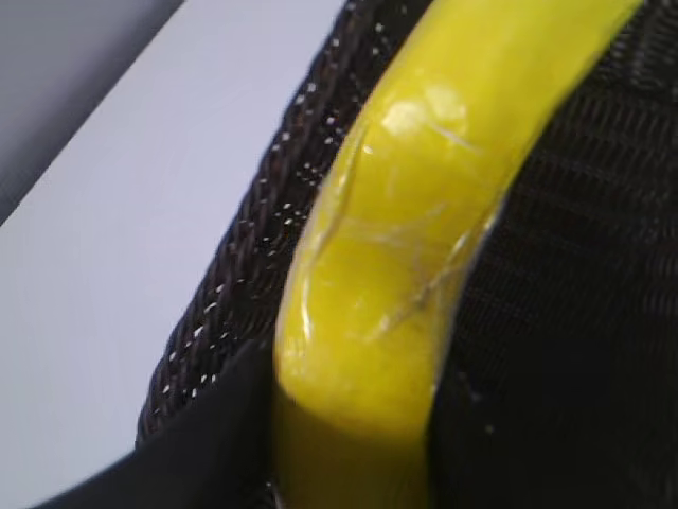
(1) Between the banana at pixel (424,243) and the basket at pixel (265,243), what's the distance? I need it in cm.
Solution: 14.0cm
(2) Q: distance between the spot at (54,345) and the spot at (346,188)? I need it in cm.
Solution: 35.6cm
(3) From where the camera stands, is the banana at pixel (424,243) or the basket at pixel (265,243) closer?
Solution: The banana
(4) If you measured from the camera, would the spot at (514,241) or the spot at (54,345) be closer?
Solution: The spot at (514,241)
(5) distance from camera to the spot at (638,326)? I need it in cm.
Solution: 23.3cm
(6) What's the distance to the spot at (178,233) from the camera position? I need it in cm.
Solution: 35.1cm
